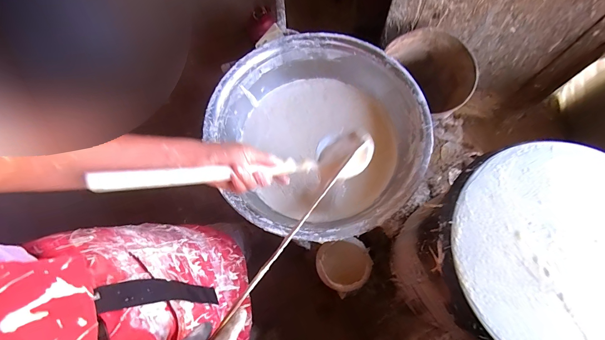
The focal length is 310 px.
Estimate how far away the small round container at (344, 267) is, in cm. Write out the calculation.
Endpoints: (343, 239), (343, 298)
True size ≈ 15.7 cm
Apparent size = 298 - 239 = 59 px
Distance = focal length × true size / apparent size = 310 × 15.7 / 59 = 82.5 cm
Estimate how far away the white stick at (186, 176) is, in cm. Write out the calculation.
Endpoints: (85, 183), (316, 168)
True size ≈ 32.0 cm
Apparent size = √((316 - 85)² + (183 - 168)²) = 231 px
Distance = focal length × true size / apparent size = 310 × 32.0 / 231 = 42.9 cm
